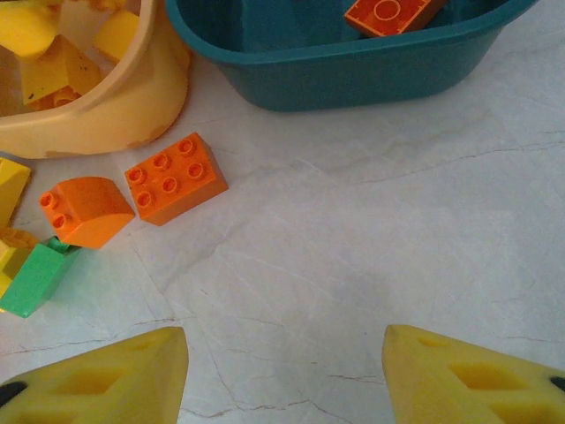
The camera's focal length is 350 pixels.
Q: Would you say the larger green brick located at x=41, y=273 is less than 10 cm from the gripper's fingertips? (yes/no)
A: no
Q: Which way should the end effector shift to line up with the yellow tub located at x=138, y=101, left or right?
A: left
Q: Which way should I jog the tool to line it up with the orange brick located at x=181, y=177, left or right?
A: left
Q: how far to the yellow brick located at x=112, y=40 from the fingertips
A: 0.220 m
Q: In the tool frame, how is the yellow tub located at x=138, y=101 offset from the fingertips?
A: left: 0.073 m, up: 0.046 m and forward: 0.113 m
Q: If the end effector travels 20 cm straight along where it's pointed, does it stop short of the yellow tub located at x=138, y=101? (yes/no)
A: no
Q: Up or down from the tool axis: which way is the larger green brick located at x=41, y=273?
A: down
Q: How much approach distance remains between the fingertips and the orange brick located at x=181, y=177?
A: 0.108 m
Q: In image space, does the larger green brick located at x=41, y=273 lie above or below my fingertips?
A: above
